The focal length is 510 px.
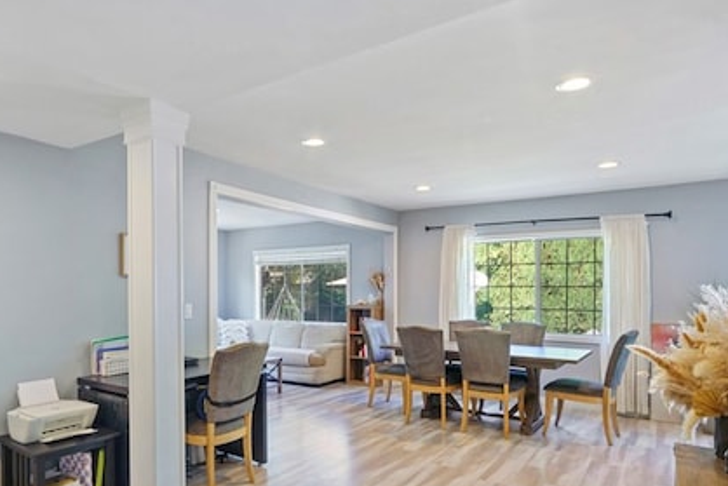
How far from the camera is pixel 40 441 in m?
2.47

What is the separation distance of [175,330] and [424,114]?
77.7 inches

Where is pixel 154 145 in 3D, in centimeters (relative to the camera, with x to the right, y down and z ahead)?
(-103, -47, 242)

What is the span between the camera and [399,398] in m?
6.02

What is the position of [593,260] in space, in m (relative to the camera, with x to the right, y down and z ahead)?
(2.59, 0.23, 6.14)

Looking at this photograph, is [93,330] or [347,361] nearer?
[93,330]

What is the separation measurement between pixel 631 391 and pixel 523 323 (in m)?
1.28

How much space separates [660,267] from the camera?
571 centimetres

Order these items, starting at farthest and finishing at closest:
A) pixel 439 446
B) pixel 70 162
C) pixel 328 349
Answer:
1. pixel 328 349
2. pixel 439 446
3. pixel 70 162

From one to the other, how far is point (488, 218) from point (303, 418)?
342 centimetres

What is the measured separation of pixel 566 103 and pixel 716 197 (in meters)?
3.38

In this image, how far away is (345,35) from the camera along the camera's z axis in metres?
1.88

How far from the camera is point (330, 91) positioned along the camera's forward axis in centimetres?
286

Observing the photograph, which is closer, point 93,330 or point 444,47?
point 444,47

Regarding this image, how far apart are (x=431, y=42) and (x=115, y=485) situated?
2.88 metres

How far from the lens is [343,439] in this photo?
14.0ft

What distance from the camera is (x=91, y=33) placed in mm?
1774

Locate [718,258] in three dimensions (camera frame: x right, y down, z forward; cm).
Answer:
(350, 19, 548)

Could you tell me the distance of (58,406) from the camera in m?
2.65

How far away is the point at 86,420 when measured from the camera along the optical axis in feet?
8.76

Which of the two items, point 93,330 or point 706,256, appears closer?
point 93,330

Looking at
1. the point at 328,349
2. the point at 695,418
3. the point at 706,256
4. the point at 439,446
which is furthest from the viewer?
the point at 328,349

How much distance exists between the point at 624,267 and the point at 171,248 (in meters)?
5.01
